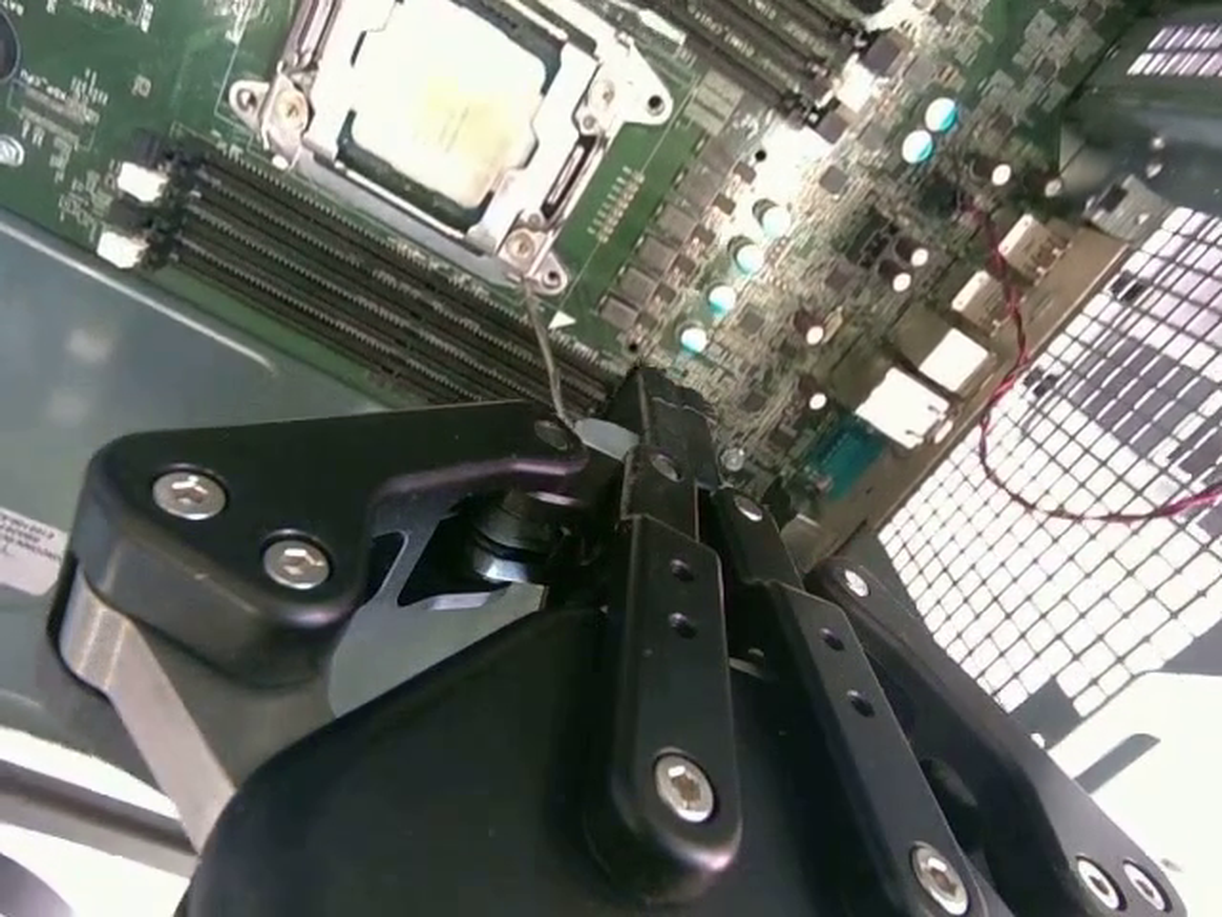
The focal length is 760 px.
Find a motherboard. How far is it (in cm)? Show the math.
Location: (732, 195)
Edges: (94, 255), (1062, 255)
Size in the image = 1062 − 94 = 968 px
Actual size ≈ 26.4 cm
Distance = focal length × actual size ÷ size in the image = 760 × 26.4 ÷ 968 = 20.7 cm
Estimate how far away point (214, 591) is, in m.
0.063
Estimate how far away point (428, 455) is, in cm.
9.2
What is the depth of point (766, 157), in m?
0.210
